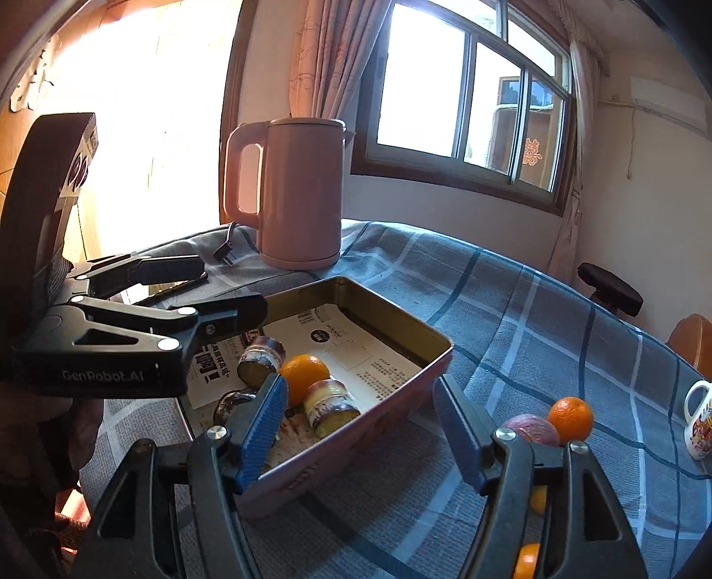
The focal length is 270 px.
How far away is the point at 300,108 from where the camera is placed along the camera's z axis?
80.3 cm

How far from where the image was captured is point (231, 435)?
2.93 inches

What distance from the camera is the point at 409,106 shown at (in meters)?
1.057

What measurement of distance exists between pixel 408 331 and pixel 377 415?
0.112 meters

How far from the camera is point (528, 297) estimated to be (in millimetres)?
338

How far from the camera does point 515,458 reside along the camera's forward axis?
62mm

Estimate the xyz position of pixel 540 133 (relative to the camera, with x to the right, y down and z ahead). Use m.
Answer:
(1.372, -1.307, 1.408)

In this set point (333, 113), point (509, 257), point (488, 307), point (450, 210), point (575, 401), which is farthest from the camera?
point (509, 257)

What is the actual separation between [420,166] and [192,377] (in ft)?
4.360

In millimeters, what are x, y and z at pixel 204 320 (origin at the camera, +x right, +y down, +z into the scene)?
(-66, 6, 103)

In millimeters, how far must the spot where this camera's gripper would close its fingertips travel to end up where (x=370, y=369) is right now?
115

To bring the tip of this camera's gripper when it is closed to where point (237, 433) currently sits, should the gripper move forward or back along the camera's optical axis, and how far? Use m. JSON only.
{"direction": "back", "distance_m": 0.053}

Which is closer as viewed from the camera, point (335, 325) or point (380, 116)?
point (335, 325)

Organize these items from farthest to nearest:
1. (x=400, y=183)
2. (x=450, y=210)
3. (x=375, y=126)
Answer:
(x=450, y=210)
(x=400, y=183)
(x=375, y=126)

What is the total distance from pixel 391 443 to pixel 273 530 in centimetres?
10.3

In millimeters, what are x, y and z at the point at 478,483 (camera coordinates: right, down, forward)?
(36, 53, 63)

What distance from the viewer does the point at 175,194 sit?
3.413 feet

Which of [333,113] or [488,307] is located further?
[333,113]

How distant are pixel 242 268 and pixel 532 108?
84.53 inches

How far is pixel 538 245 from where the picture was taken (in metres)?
1.783

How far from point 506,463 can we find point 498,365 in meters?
0.226

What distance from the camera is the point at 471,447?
0.242ft

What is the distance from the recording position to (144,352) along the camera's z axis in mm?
70

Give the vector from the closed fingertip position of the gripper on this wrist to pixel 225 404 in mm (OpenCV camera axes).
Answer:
(-88, 27, 26)

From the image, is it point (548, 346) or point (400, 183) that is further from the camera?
point (400, 183)

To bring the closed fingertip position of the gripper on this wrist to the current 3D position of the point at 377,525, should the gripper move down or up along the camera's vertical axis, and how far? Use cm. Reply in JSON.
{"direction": "down", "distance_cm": 9.3}

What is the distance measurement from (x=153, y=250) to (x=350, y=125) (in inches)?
37.07
